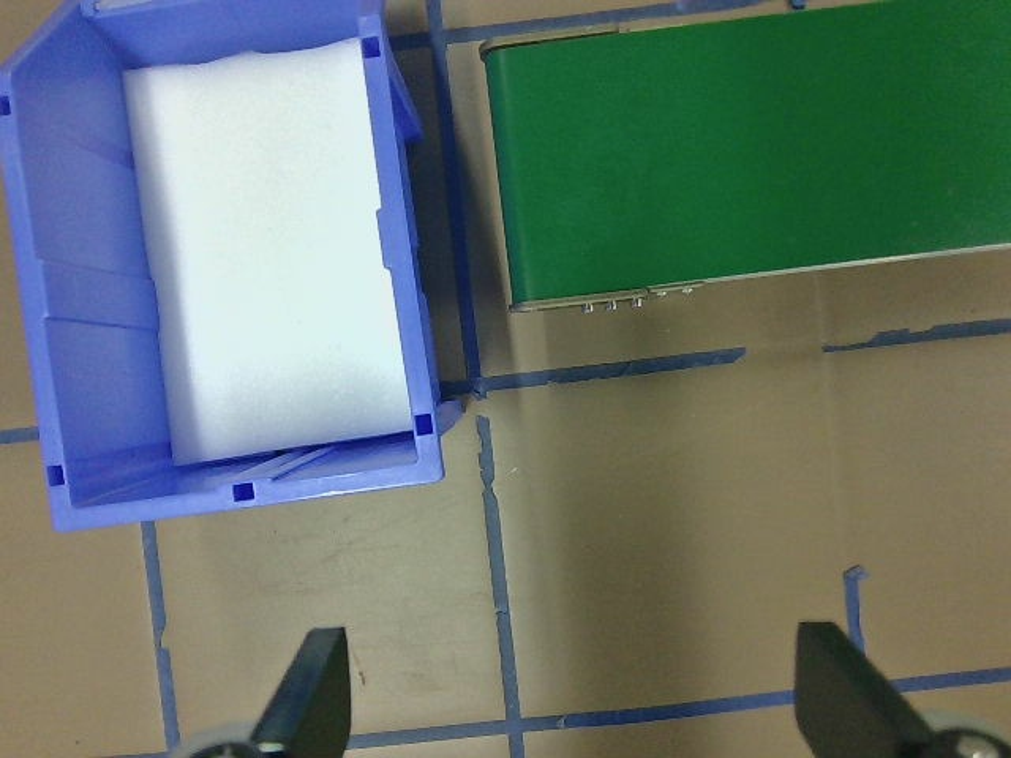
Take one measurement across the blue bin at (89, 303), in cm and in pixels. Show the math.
True size ≈ 21.2 cm
Edge pixels: (19, 274), (413, 219)
Apparent size = sqrt((413 - 19)^2 + (274 - 219)^2) = 398 px
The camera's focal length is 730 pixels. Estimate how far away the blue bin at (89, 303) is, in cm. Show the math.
Depth = focal length * true size / apparent size = 730 * 21.2 / 398 = 38.9 cm
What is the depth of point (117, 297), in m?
0.44
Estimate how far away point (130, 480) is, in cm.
43.8
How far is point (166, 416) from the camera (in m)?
0.48
